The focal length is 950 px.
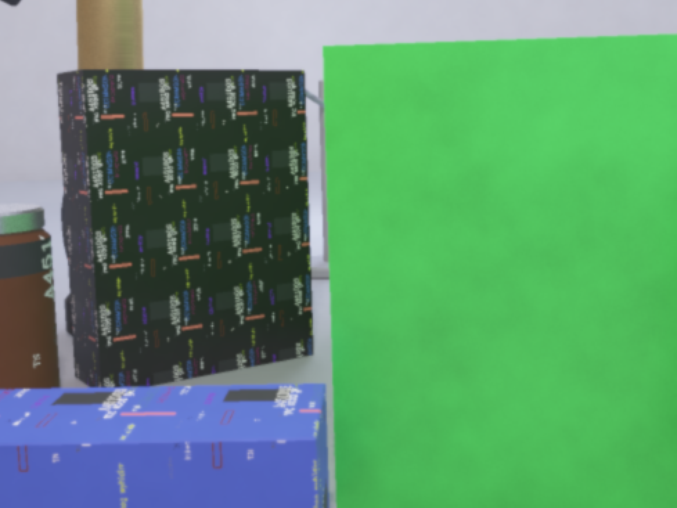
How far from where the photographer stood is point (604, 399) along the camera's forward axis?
434mm

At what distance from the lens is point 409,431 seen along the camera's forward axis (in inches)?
17.64

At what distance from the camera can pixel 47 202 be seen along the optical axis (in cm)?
219.3

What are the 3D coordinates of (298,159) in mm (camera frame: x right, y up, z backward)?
(-31, 72, -722)

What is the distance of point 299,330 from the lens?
2.425 feet

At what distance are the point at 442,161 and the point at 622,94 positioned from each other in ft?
0.276

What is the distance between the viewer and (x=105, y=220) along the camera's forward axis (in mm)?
645

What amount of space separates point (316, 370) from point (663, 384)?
32.2cm

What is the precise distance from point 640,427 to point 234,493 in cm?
19.1

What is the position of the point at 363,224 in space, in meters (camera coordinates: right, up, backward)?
(0.011, 0.013, -0.436)

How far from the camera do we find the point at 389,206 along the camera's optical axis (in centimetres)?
43.3

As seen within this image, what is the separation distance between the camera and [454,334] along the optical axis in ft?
1.438

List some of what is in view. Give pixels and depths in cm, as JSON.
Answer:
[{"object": "box", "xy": [184, 222], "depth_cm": 67.7}]

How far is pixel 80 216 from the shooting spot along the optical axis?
65.7 cm

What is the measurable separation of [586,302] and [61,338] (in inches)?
21.27
